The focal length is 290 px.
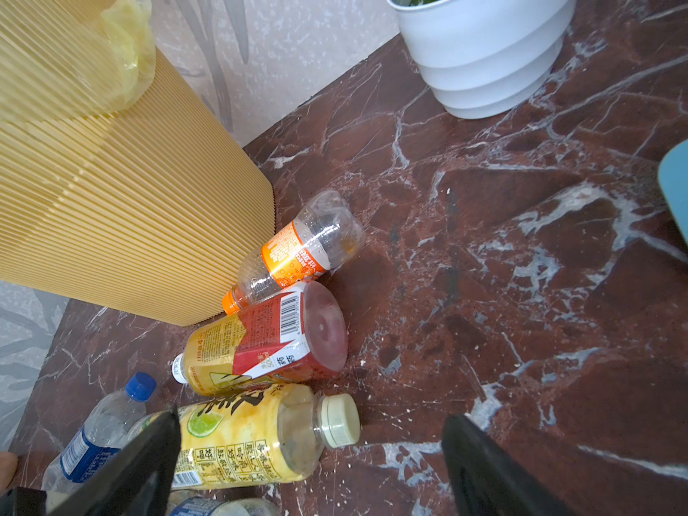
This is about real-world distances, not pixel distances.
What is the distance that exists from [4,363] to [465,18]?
0.983 metres

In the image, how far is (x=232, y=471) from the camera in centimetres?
19.7

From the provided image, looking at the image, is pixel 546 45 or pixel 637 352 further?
pixel 546 45

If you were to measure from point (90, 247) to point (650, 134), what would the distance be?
0.410 meters

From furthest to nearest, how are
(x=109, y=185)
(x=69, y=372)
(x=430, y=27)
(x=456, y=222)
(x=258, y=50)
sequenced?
1. (x=69, y=372)
2. (x=258, y=50)
3. (x=456, y=222)
4. (x=430, y=27)
5. (x=109, y=185)

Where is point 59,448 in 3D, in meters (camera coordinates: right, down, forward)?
(-0.446, 0.280, 0.397)

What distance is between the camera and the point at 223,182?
0.289 m

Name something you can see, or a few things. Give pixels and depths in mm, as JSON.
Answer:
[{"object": "yellow-labelled bottle", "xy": [244, 443], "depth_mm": 194}, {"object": "orange-labelled bottle", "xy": [298, 254], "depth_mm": 254}, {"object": "red-and-yellow bottle", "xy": [262, 348], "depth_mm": 211}]

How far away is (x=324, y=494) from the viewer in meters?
0.212

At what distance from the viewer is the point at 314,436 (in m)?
0.199

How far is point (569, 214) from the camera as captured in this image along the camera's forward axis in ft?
0.728

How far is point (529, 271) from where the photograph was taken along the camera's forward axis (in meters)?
0.217

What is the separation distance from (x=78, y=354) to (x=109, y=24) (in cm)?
56.1

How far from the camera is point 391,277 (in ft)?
0.862

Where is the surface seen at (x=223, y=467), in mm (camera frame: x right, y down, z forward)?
(-87, 141, 198)

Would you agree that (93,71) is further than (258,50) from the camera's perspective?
No

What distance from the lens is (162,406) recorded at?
32.8 cm

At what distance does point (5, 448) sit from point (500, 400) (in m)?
0.919
